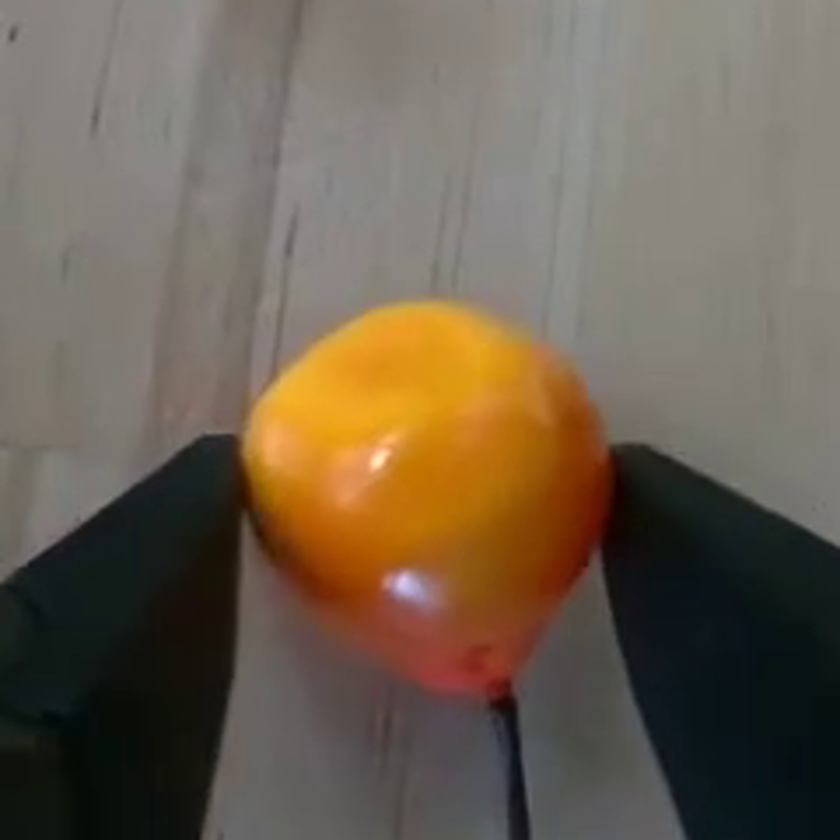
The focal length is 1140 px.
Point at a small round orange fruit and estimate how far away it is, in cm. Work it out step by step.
Location: (428, 460)
Edge pixels: (273, 384), (576, 573)
Size in pixels = √((576 - 273)² + (573 - 384)²) = 357 px
Real size ≈ 3.0 cm
Distance from the camera = focal length × real size / size in pixels = 1140 × 3.0 / 357 = 9.6 cm
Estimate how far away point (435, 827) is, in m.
0.110
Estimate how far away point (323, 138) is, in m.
0.122
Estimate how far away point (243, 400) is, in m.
0.116
